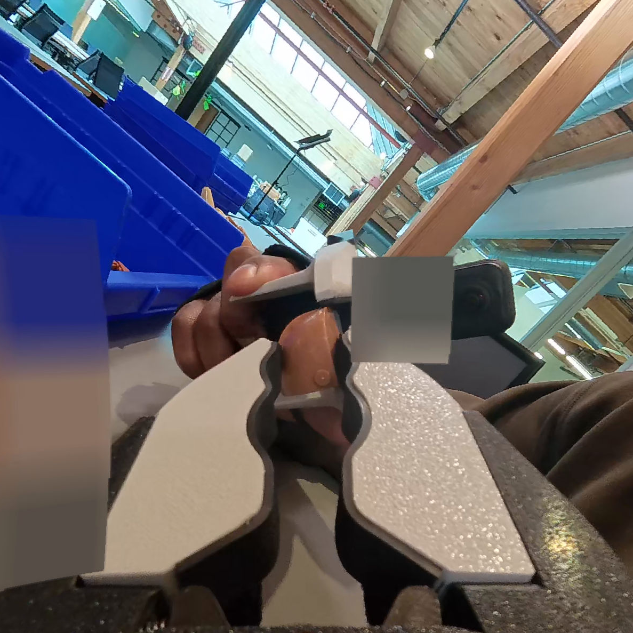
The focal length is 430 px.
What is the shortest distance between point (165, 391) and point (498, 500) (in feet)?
0.853

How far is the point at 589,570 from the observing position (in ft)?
0.195

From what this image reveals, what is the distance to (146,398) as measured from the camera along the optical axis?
268 millimetres

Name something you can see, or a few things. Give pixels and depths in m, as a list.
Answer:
- small brown toy brick (306, 360): 0.131 m

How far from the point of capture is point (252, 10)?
5.072 feet

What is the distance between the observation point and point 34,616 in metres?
0.052

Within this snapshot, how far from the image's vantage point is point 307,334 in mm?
132

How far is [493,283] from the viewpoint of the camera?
0.254 m

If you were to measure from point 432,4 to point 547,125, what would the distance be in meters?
3.676

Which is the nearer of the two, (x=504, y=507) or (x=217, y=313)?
(x=504, y=507)

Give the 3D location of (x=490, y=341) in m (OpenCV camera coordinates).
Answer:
(0.393, 0.067, 0.982)

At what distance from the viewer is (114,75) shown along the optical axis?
4505 mm

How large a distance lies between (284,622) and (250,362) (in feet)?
0.504

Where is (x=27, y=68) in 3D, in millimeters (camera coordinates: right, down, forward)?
(-279, -232, 443)

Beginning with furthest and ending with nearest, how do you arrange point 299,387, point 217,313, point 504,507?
point 217,313 → point 299,387 → point 504,507

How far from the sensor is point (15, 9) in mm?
4441
